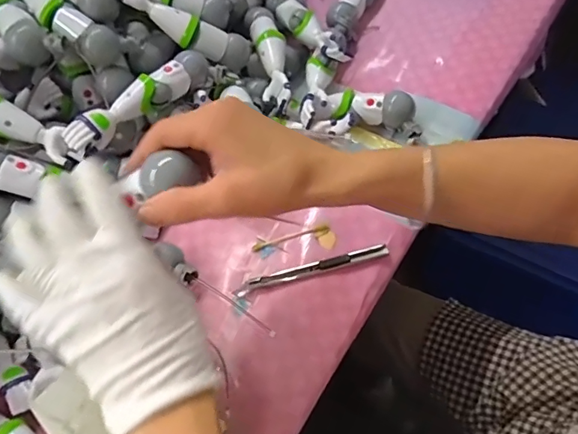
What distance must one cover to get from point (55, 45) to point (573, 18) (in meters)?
0.981

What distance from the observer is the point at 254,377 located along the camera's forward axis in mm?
378

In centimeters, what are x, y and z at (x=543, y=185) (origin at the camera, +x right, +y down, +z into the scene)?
(17.3, -2.1, 32.3)

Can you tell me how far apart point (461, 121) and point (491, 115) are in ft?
0.122

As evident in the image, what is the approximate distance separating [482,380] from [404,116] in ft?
1.048

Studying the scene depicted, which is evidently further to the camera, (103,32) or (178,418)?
(103,32)

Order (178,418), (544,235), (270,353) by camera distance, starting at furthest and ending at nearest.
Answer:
(270,353) > (544,235) > (178,418)

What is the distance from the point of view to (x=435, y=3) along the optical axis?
0.577m

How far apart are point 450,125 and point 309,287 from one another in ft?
0.745

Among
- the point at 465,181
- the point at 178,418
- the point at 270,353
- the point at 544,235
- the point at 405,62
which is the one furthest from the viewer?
the point at 405,62

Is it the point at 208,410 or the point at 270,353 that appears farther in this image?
the point at 270,353

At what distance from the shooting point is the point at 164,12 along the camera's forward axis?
46.1cm

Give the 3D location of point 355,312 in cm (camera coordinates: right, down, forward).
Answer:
(5.6, 8.1, 40.2)

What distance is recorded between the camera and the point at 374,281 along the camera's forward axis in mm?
413

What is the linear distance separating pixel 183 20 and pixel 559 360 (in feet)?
1.737

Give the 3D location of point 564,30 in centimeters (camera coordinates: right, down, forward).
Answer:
(57.8, -39.0, 99.5)

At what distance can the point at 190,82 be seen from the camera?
44.8 cm

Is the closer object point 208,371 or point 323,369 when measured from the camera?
point 208,371

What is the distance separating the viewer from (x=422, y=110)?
1.596ft

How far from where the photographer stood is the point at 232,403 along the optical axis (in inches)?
14.48

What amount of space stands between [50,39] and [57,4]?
43 millimetres

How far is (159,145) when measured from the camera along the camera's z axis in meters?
0.296

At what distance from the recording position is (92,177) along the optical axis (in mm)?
288
